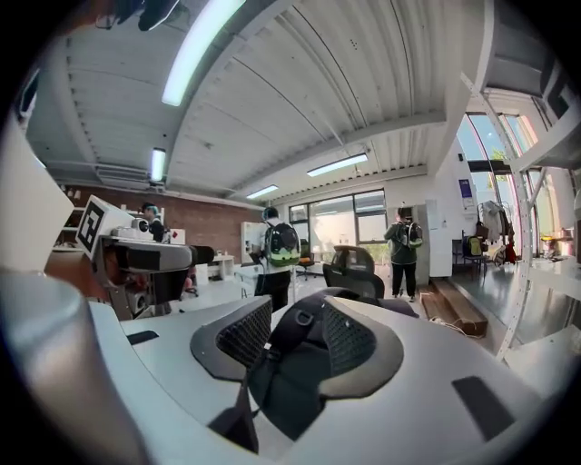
Where in the image can you see a strap?
292,320
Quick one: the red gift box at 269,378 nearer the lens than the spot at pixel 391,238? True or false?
Not found
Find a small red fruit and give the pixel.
Not in this picture
Where in the image can you see a black office chair?
355,266
